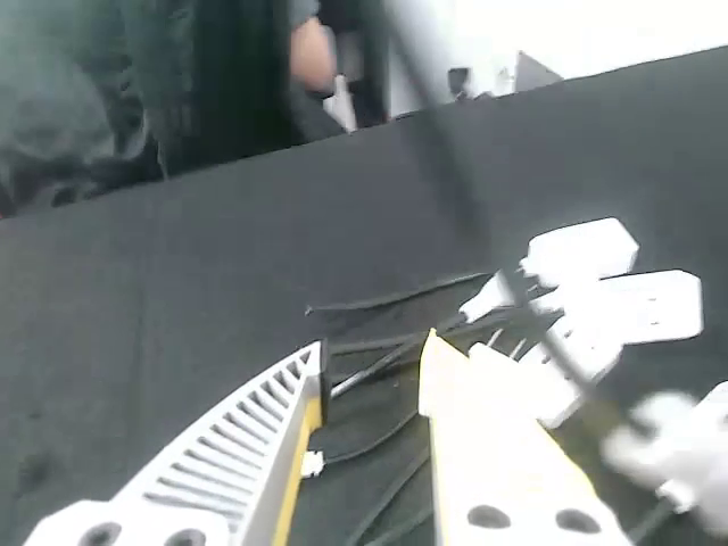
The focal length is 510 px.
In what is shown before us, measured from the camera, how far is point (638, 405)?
24.6 centimetres

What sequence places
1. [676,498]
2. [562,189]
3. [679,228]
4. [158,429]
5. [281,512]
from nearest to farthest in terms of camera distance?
[281,512] → [676,498] → [158,429] → [679,228] → [562,189]

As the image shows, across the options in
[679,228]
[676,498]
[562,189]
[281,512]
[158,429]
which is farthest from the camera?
[562,189]

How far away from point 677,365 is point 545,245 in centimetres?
9.6

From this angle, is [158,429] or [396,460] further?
[158,429]

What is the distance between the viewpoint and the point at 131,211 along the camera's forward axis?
0.460 m

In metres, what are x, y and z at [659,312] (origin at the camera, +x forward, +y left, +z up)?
(0.258, -0.148, -0.019)

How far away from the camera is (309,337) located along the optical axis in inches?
12.35

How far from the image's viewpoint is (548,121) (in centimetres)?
45.3

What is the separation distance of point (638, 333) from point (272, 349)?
0.661 ft

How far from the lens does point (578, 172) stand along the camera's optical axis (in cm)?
38.9

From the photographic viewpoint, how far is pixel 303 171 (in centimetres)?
46.4

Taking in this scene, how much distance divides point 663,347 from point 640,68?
1.164 ft

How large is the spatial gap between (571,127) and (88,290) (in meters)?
0.408

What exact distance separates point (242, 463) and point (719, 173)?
395 mm

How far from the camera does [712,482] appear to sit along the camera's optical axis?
0.203m

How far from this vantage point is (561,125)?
1.457 ft

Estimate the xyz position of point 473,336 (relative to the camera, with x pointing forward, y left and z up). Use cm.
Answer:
(29.5, -6.4, -3.5)

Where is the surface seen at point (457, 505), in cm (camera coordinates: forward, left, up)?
(7.5, -1.4, -3.4)

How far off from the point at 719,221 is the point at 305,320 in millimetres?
269

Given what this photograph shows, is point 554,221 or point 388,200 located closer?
point 554,221

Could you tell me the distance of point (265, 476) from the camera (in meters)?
0.084

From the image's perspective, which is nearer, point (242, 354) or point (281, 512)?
point (281, 512)
